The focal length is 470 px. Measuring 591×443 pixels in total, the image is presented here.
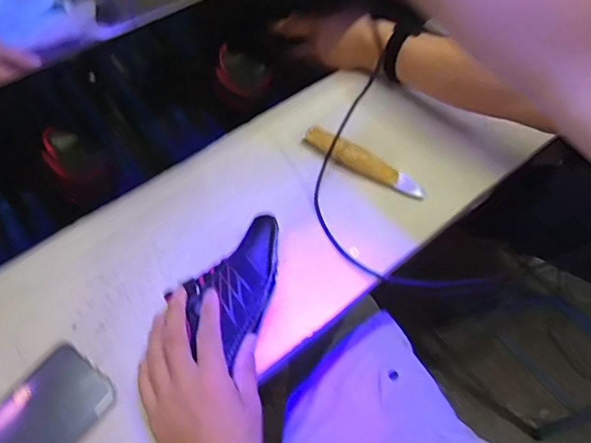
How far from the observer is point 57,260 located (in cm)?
48.9

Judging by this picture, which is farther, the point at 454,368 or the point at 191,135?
the point at 454,368

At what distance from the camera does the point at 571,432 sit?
4.092 ft

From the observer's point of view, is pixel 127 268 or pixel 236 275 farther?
pixel 127 268

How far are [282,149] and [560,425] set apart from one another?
1.06 meters

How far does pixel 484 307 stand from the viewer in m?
1.07

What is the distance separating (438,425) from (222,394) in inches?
12.95

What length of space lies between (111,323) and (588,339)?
876 millimetres

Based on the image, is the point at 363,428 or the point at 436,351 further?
the point at 436,351

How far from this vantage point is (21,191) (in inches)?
23.41

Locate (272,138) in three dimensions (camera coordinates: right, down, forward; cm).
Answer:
(-3.3, -11.2, 61.9)

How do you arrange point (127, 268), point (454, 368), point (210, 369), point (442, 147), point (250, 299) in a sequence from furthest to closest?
point (454, 368)
point (442, 147)
point (127, 268)
point (250, 299)
point (210, 369)

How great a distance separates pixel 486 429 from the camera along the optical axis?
124.9 cm

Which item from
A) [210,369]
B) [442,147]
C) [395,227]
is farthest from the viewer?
[442,147]

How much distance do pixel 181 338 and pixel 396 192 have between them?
327 mm

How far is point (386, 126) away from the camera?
2.123 ft

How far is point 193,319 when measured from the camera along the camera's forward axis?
435 millimetres

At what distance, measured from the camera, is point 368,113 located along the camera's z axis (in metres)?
0.65

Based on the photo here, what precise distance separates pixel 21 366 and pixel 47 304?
64mm

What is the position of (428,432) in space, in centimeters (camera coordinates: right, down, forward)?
(15.2, 24.8, 60.0)

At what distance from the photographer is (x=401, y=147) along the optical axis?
643 mm

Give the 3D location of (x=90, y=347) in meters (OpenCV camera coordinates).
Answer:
(-0.207, 0.126, 0.451)

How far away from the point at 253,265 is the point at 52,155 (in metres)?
0.30
